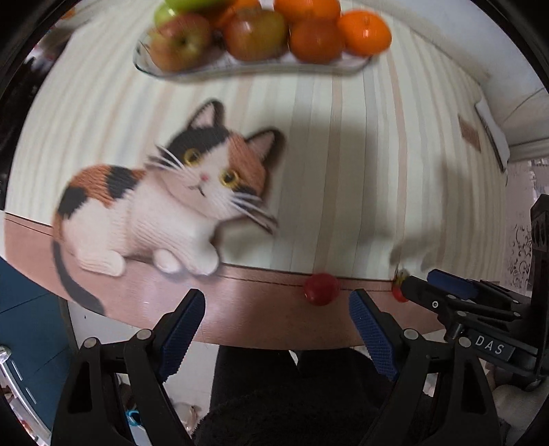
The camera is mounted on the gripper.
Seen from the camera, the spot at x=176, y=344 lies at a depth of 7 cm.
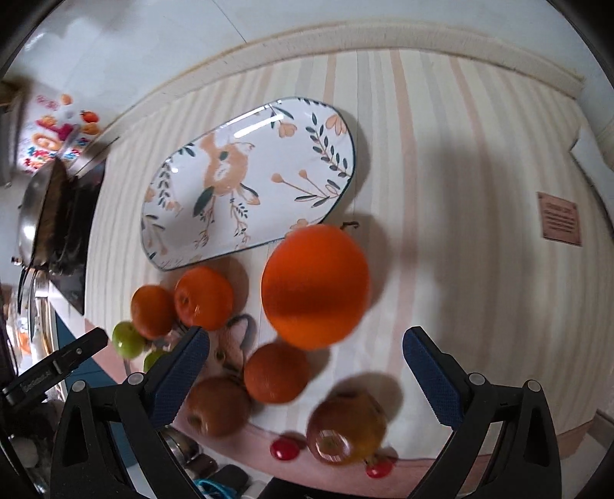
Seen from the camera, the spot at x=484, y=228 lies at a depth of 17 cm.
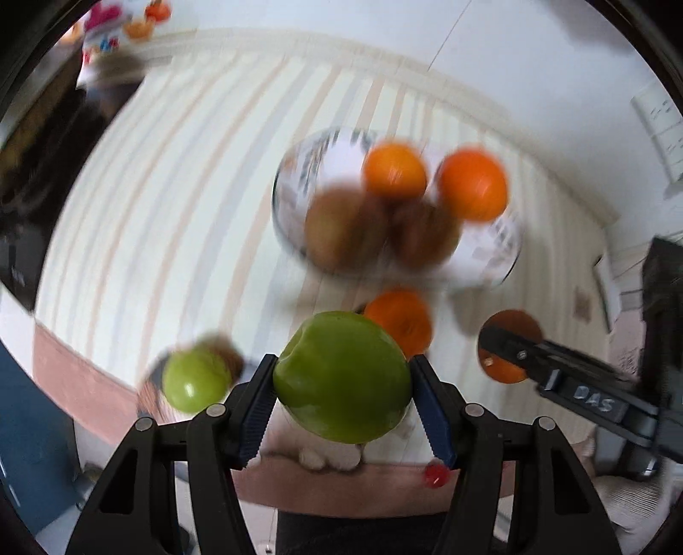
Seen from the camera, the spot at x=546, y=407 lies at a depth of 27 cm.
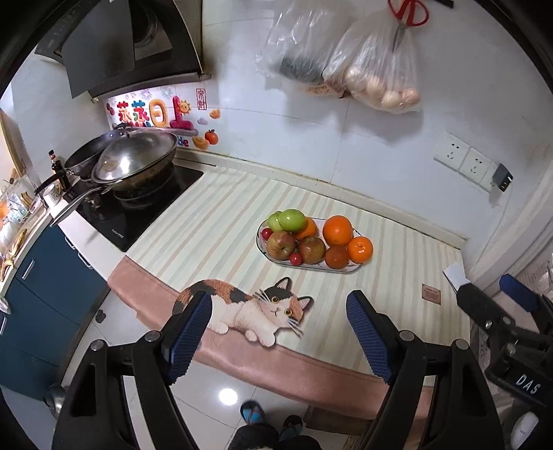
Seen from the camera, the spot at x=449, y=206 lies at a depth of 50 cm.
